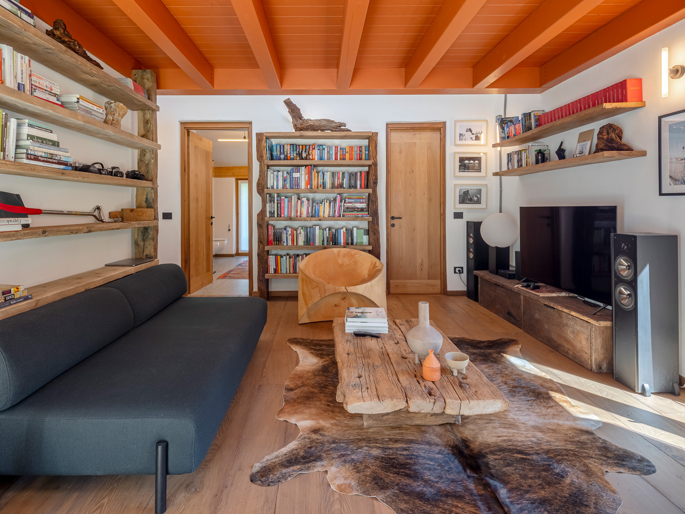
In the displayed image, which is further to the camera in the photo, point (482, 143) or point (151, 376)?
point (482, 143)

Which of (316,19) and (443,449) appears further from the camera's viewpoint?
(316,19)

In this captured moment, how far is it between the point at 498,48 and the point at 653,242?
227 cm

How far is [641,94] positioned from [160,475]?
3.72 metres

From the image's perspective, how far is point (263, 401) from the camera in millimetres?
2366

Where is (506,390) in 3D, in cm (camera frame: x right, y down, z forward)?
(101, 82, 250)

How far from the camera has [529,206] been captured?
4341mm

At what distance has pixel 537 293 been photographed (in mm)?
3465

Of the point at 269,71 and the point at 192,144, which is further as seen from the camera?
the point at 192,144

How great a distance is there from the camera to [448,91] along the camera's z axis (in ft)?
15.1

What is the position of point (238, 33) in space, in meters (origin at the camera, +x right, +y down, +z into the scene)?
(-0.89, -1.90, 3.40)

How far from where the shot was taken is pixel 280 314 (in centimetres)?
437

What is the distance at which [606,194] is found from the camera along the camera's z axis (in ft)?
10.9

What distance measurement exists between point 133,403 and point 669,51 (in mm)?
3738

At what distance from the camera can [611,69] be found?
131 inches

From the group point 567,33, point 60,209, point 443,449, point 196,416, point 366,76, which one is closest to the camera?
point 196,416

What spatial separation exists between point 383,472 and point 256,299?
1.86 metres

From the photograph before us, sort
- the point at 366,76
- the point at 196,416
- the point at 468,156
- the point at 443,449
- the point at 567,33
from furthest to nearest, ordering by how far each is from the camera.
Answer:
1. the point at 468,156
2. the point at 366,76
3. the point at 567,33
4. the point at 443,449
5. the point at 196,416

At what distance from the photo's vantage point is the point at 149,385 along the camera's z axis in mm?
1620

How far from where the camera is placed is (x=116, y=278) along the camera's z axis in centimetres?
295

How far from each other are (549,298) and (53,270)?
12.1 feet

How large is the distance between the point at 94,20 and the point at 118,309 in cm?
237

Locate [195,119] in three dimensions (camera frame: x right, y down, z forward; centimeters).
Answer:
(-182, -169, 493)
